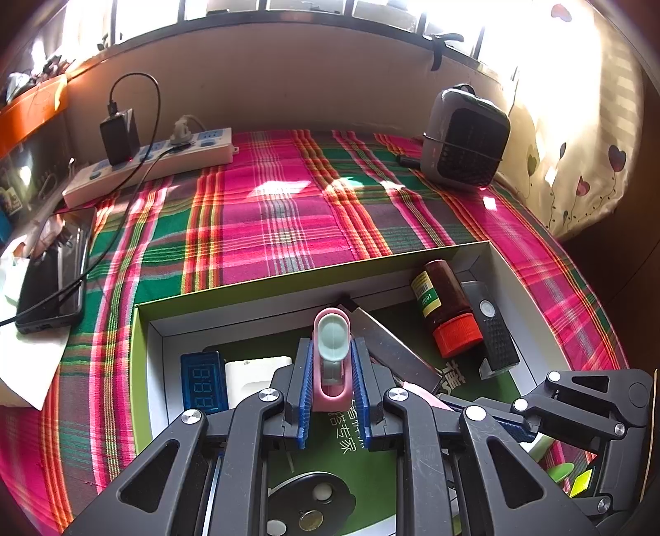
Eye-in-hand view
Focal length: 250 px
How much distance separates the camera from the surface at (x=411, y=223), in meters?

0.229

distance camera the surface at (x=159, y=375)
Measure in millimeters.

106

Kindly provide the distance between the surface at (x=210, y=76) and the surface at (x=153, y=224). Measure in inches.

11.5

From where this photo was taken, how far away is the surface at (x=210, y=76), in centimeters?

27.5

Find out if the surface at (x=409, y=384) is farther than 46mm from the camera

yes

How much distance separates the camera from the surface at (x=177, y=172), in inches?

9.5

